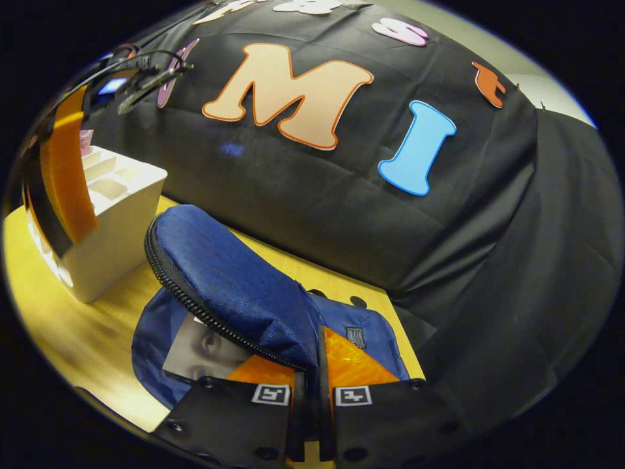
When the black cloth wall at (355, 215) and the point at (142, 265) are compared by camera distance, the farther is the black cloth wall at (355, 215).
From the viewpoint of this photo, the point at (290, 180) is 0.517 m away.
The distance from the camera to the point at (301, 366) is 0.085 m.
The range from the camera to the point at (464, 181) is 0.479 m.
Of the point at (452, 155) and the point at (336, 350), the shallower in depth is the point at (336, 350).
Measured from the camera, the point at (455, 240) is 0.547 m away.
